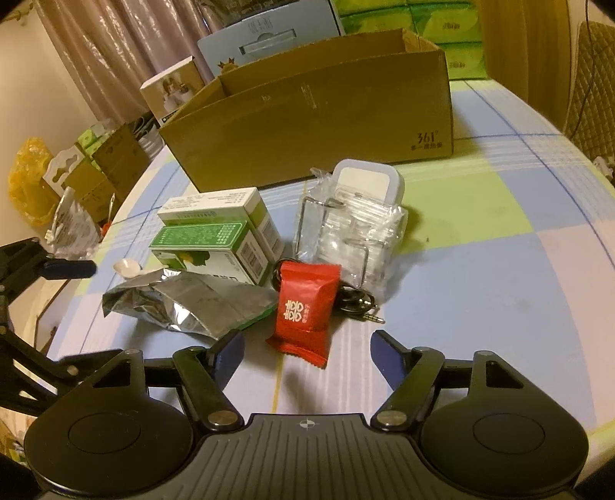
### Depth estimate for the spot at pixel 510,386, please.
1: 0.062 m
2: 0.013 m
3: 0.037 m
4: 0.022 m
1

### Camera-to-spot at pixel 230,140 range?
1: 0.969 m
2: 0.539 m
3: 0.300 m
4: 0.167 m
3

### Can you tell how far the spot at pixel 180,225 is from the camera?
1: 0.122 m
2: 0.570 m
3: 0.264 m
3

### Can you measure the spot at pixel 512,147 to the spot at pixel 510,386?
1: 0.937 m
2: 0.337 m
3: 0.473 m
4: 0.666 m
2

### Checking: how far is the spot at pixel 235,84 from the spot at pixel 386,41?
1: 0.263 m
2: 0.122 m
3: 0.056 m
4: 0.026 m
1

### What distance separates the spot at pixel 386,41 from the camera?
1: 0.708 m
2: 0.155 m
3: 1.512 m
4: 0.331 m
4

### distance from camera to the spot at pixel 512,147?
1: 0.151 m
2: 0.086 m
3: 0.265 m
3

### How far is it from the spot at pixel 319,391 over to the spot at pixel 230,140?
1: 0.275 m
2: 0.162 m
1

